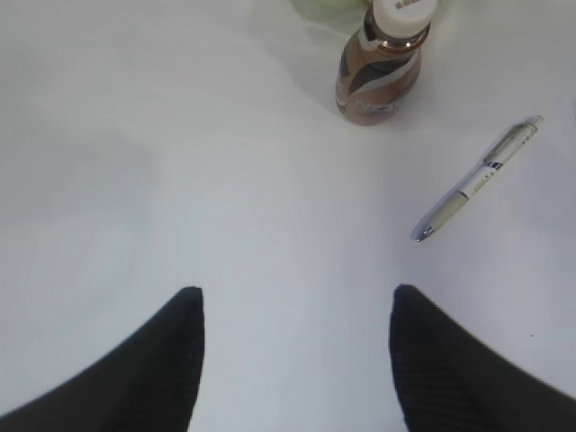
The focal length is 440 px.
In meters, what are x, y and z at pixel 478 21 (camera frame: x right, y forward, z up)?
(0.167, 0.393, 0.159)

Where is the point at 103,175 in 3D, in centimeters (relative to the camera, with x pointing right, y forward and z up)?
(-16.3, 39.3, 2.3)

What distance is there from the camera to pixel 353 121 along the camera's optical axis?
37.9 centimetres

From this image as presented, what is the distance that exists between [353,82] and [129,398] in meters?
0.275

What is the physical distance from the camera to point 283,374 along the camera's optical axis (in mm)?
373

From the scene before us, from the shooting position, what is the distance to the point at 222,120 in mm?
394

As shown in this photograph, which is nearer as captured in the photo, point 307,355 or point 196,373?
point 196,373

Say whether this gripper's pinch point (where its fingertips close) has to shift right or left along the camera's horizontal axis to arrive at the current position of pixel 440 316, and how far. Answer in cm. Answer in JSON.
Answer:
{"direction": "right", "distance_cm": 3.2}

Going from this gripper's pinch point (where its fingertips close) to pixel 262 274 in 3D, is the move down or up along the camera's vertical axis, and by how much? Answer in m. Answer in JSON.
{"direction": "down", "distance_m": 0.031}

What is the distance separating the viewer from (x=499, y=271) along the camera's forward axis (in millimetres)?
374

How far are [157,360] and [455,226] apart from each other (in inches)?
13.32

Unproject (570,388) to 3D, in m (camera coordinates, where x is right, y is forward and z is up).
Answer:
(0.231, 0.365, -0.153)

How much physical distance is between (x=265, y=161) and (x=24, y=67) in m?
0.236

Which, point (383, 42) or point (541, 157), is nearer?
point (383, 42)

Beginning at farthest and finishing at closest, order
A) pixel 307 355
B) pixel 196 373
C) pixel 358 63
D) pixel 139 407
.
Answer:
pixel 307 355 > pixel 358 63 > pixel 196 373 > pixel 139 407

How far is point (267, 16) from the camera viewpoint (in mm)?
400

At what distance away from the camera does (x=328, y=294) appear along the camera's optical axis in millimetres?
377

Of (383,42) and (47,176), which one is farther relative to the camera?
(47,176)

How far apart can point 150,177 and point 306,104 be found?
152 millimetres

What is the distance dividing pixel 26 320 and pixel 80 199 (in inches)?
4.46

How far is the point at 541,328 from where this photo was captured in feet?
1.211

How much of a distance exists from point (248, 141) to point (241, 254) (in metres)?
0.099

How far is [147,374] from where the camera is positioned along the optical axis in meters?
0.078

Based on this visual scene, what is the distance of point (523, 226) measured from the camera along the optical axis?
1.234 feet

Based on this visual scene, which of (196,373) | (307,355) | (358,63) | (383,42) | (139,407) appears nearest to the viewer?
(139,407)

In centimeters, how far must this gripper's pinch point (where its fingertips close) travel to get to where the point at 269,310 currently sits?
26.5

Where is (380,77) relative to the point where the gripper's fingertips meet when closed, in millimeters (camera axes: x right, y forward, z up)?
(57, 168, 112)
